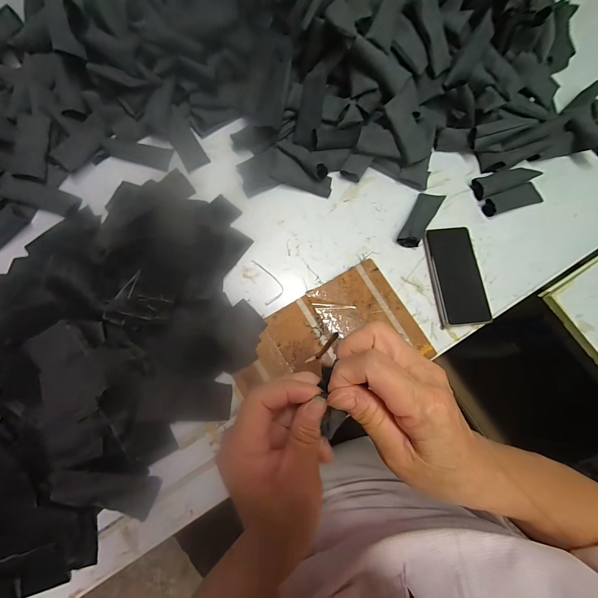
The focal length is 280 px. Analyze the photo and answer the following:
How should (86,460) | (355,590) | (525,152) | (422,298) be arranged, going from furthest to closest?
(525,152)
(422,298)
(86,460)
(355,590)

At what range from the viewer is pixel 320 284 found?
44.6cm

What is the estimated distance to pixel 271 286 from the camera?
0.445 meters

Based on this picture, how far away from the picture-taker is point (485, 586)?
0.173m

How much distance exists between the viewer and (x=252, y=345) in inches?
16.02

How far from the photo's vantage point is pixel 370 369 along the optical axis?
5.98 inches

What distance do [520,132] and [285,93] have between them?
401 mm

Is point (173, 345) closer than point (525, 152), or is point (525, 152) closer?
point (173, 345)

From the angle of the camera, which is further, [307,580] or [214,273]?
[214,273]

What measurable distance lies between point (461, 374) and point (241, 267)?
2.954 ft

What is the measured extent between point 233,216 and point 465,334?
41.5 centimetres

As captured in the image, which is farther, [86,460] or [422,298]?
[422,298]

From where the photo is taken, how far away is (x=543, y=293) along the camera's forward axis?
18.01 inches

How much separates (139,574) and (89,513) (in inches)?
40.35

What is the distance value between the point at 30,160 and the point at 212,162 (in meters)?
0.274

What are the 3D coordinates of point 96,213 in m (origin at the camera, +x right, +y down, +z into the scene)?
(-0.334, -0.142, 0.463)

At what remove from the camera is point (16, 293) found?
412mm

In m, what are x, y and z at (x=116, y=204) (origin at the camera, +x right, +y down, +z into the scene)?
(-0.306, -0.158, 0.469)

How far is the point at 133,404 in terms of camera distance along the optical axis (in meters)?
0.362

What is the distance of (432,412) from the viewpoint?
0.142 m

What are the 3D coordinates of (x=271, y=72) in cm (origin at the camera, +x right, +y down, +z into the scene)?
(-4.4, -36.3, 45.1)

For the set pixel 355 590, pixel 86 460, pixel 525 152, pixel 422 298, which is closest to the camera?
pixel 355 590

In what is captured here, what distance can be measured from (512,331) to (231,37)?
896 mm
